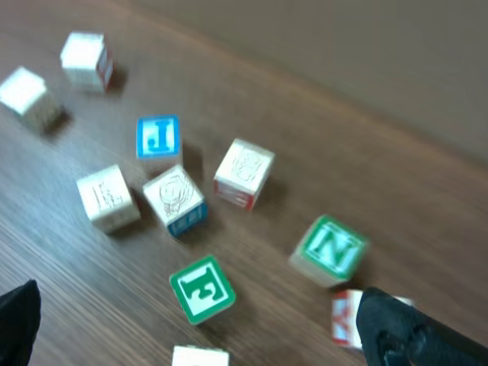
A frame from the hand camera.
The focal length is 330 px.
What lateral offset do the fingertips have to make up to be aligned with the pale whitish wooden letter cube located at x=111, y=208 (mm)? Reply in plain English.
Seen from the wrist camera, the pale whitish wooden letter cube located at x=111, y=208 is offset from the fingertips by 58 millimeters left.
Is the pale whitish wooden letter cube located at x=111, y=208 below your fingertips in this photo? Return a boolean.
False.
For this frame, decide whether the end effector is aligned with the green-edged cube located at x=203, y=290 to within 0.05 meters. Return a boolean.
False
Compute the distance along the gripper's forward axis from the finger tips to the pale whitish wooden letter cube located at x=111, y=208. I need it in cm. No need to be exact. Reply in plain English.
Projected onto the approach axis, the distance from the fingertips to the pale whitish wooden letter cube located at x=111, y=208 comes to 12 centimeters.
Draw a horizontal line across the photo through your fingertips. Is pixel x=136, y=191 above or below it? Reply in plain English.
Pixel x=136, y=191 appears above the fingertips in the photo.
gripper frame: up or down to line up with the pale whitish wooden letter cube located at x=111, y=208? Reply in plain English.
To aim directly at the pale whitish wooden letter cube located at x=111, y=208, the end effector must shift, in its own frame, down.
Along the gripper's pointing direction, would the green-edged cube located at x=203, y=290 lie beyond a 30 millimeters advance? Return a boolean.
True
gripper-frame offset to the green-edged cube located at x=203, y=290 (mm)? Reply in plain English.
In the end effector's own frame, reaching the green-edged cube located at x=203, y=290 takes a move of 2 millimeters right, 64 millimeters down and 75 millimeters forward.
